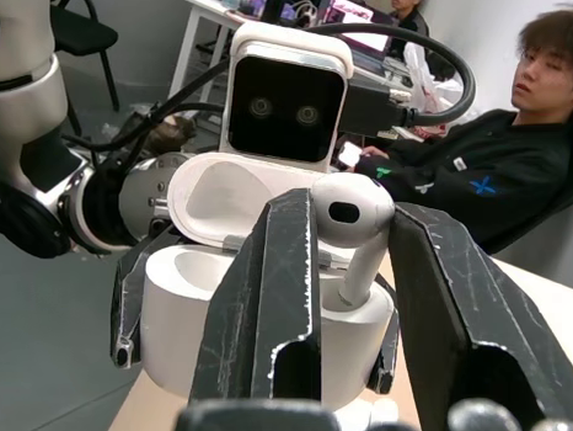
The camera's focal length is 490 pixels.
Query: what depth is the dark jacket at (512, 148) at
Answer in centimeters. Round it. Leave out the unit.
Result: 103
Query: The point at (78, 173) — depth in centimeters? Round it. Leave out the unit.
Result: 34
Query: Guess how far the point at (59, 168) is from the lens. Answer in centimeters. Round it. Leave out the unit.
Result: 33
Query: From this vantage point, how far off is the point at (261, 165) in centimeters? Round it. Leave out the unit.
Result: 17
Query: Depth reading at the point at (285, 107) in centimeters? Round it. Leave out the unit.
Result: 17
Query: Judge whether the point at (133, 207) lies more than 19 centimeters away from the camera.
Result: Yes
